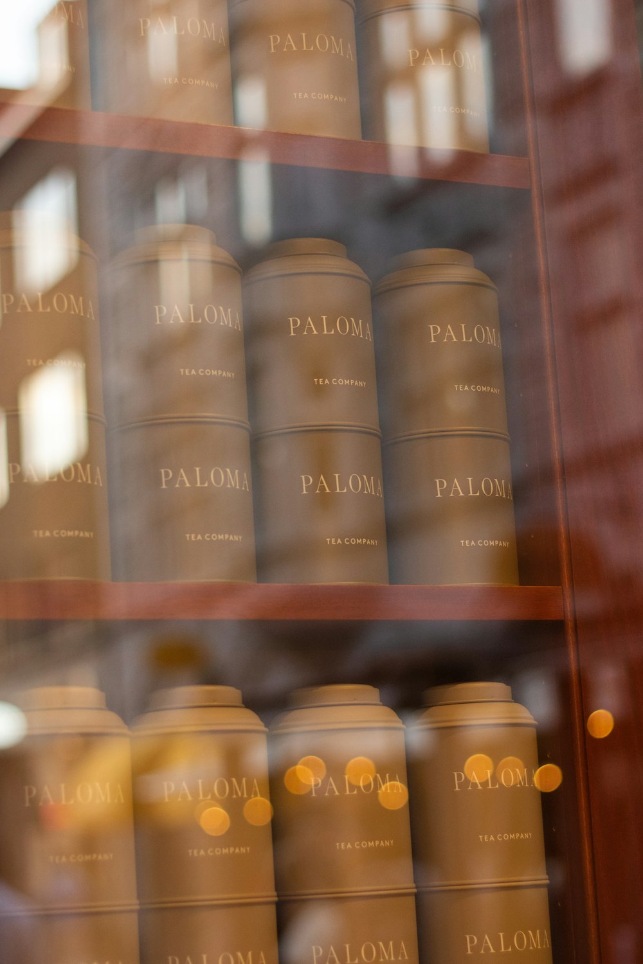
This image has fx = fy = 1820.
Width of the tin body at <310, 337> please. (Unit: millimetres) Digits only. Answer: 103
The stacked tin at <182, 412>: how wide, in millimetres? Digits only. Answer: 105
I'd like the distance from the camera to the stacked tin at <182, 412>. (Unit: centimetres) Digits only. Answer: 147.4
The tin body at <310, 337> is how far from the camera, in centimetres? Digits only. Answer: 153.0
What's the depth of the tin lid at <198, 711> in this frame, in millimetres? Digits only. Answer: 1430
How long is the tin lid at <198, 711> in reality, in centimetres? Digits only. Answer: 9.5
